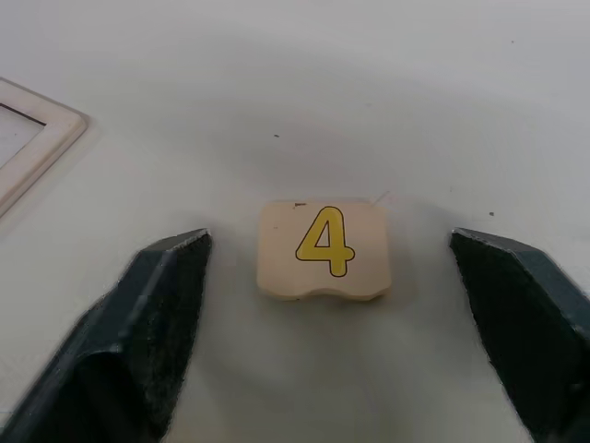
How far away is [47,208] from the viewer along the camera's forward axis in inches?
4.56

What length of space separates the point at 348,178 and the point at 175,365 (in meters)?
0.078

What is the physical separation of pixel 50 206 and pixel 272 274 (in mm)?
78

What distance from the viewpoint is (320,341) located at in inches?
3.81

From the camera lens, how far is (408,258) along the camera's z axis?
0.354 ft

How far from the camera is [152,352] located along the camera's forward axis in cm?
6.2

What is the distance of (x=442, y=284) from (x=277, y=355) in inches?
2.04

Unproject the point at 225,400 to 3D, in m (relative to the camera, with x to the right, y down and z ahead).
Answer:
(-0.016, 0.047, 0.089)

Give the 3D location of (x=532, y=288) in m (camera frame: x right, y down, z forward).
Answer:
(0.045, 0.014, 0.066)

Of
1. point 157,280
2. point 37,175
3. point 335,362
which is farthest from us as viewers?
point 37,175

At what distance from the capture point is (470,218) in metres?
0.115

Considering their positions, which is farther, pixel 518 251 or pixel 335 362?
pixel 335 362

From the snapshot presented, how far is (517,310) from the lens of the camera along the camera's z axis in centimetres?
6.9

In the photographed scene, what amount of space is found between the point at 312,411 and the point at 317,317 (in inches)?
0.93

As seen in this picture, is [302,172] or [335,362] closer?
[335,362]

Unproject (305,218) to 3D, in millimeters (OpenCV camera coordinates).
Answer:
(4, 1, 108)

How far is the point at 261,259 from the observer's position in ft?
0.335

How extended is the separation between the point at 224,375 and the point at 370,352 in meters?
0.039

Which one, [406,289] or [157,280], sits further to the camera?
[406,289]

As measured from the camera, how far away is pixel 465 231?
9.5cm

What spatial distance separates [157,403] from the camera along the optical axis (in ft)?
0.210

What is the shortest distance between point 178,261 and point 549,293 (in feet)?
0.233

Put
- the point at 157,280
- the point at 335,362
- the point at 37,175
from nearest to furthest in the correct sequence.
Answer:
the point at 157,280 < the point at 335,362 < the point at 37,175
